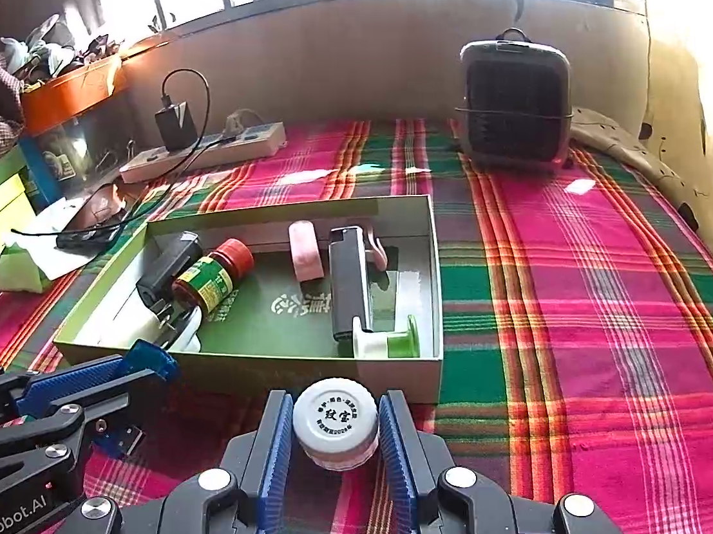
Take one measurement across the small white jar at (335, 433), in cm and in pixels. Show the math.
Actual size ≈ 3.0 cm
Opposite edges: (334, 377), (336, 471)
Size in pixels = √((336 − 334)² + (471 − 377)²) = 94 px
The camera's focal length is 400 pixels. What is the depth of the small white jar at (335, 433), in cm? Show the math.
Depth = focal length × actual size / size in pixels = 400 × 3.0 / 94 = 12.8 cm
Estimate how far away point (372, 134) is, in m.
0.492
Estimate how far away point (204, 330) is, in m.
0.253
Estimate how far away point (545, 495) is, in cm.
14.0
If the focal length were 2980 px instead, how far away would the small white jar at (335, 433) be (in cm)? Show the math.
Depth = focal length × actual size / size in pixels = 2980 × 3.0 / 94 = 95.1 cm
